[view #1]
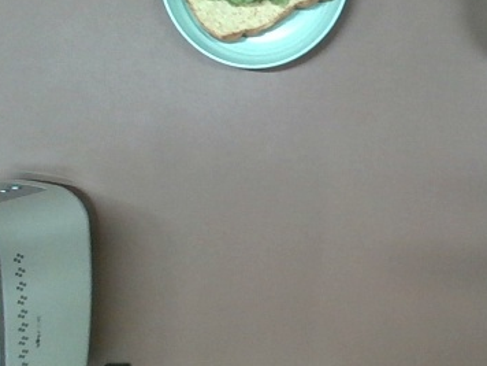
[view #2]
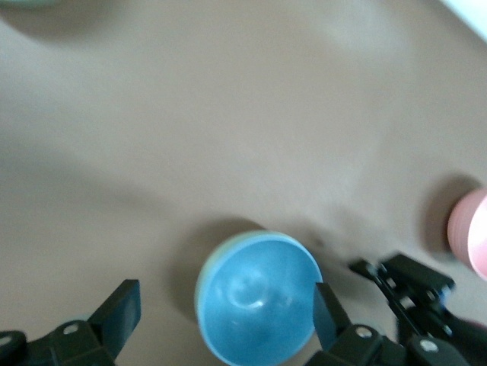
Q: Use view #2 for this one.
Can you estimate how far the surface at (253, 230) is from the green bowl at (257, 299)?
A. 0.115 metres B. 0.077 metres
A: B.
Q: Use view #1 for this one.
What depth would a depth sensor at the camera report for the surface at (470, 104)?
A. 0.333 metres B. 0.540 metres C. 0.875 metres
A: B.
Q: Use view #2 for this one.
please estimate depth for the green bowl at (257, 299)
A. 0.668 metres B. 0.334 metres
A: B.
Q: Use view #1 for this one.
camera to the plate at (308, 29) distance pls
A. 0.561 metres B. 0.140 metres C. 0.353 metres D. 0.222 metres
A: A.
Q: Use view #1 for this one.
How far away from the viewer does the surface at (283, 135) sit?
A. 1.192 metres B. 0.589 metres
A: B.
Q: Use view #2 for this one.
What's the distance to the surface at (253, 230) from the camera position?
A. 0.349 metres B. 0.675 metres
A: A.
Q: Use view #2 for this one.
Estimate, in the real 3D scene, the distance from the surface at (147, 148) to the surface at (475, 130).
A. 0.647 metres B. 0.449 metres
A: B.
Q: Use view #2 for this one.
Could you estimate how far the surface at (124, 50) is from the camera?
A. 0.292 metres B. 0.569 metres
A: A.
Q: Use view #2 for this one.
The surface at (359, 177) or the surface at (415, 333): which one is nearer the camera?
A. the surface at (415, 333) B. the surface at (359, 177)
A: A.
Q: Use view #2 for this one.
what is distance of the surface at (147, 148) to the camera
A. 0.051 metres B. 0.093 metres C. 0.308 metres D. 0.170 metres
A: C.
